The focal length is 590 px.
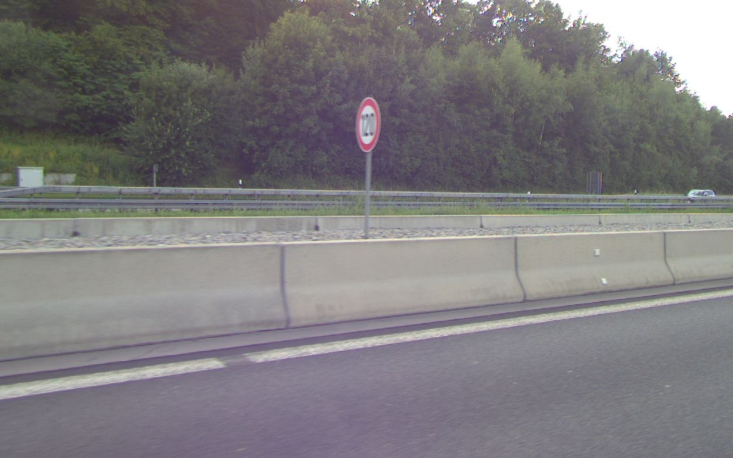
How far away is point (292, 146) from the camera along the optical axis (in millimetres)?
42168

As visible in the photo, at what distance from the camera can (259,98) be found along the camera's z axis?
40786mm

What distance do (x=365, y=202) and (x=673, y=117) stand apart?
59.3 meters

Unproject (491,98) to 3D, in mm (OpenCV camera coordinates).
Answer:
(10762, -10782, 50011)

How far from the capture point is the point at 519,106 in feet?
178

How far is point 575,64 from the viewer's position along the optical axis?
66181 mm

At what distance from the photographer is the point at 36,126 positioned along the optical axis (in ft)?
133

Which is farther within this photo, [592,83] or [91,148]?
[592,83]

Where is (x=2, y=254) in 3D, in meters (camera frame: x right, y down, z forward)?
(-3.13, 0.21, 4.99)

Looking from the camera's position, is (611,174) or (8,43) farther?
(611,174)

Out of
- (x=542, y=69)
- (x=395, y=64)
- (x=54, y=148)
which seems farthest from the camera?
(x=542, y=69)

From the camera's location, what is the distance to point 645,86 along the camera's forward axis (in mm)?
72307

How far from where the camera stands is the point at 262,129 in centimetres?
4147

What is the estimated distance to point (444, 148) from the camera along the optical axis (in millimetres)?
49433

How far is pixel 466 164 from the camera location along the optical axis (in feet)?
168

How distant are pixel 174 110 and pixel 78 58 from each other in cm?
1118

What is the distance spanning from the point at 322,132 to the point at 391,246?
35483mm

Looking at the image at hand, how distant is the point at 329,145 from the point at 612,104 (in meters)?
35.8

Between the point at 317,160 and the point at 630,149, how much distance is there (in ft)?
143

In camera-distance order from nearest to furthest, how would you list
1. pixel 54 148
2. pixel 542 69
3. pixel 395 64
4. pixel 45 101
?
1. pixel 54 148
2. pixel 45 101
3. pixel 395 64
4. pixel 542 69

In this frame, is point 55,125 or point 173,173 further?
point 55,125

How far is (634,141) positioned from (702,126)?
15018mm

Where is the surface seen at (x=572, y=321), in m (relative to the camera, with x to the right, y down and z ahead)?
(2.30, 0.98, 6.68)
